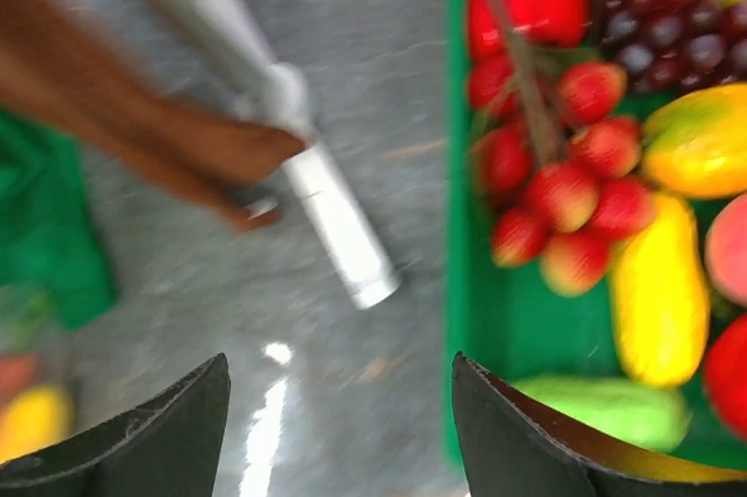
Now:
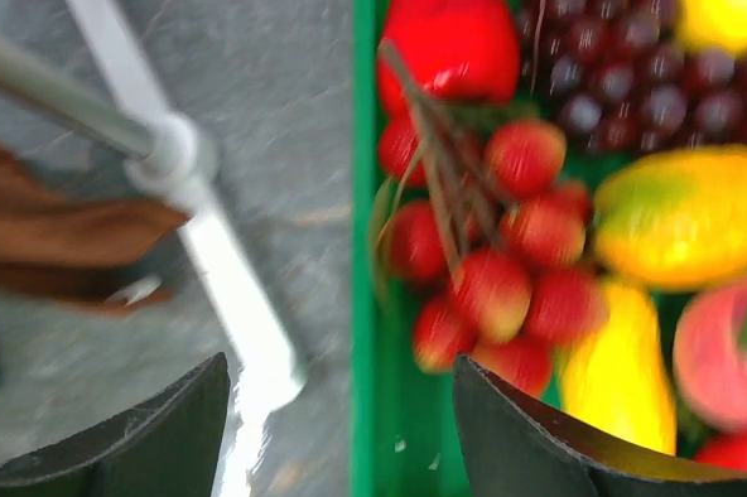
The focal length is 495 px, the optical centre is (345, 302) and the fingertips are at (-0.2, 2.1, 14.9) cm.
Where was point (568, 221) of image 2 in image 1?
[624, 140]
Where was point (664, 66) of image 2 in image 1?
[706, 13]
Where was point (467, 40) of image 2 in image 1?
out of view
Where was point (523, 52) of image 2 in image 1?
[587, 7]
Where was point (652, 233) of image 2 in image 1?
[694, 148]
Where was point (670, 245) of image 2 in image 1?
[708, 157]
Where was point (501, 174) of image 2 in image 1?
[571, 102]
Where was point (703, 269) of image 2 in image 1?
[734, 181]
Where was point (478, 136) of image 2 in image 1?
[552, 76]
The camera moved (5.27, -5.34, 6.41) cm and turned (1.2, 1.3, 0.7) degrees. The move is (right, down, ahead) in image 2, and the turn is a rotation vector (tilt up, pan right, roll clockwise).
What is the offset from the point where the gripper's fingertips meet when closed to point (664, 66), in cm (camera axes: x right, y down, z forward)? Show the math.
In image 1: (706, 13)
Lens distortion: small
Corrected for the turn = (706, 13) rotated by (-1.2, -1.3, -0.7) degrees = (682, 27)
Disparity in y = 27 - 66 = -39 px
Pixels from centre = 27 - 302 = -275 px
Depth = (focal length * move down - pixels from centre * move ahead) / disparity = (495 * (-5.34) - (-275) * 6.41) / (-39) = (-2643.3 - (-1762.75)) / (-39) = -880.55 / (-39) = 22.6 cm
Right of the camera: about 14.8 cm
Down from the camera: about -11.0 cm
Offset = (right, down, depth) - fingertips = (14.8, -11.0, 22.6) - (-0.2, 2.1, 14.9) = (15.0, -13.1, 7.7) cm
Would the fingertips close on that exact spot? no
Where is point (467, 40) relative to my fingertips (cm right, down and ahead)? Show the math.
In image 1: out of view, so can't triangulate
Depth: about 24.0 cm
Right of the camera = (x - centre x) * depth / focal length = (467 - 345) * 24.0 / 495 = 5.9 cm
Down from the camera = (y - centre y) * depth / focal length = (40 - 302) * 24.0 / 495 = -12.7 cm
Offset = (right, down, depth) - fingertips = (5.9, -12.7, 24.0) - (-0.2, 2.1, 14.9) = (6.1, -14.8, 9.1) cm
Would the fingertips close on that exact spot? no
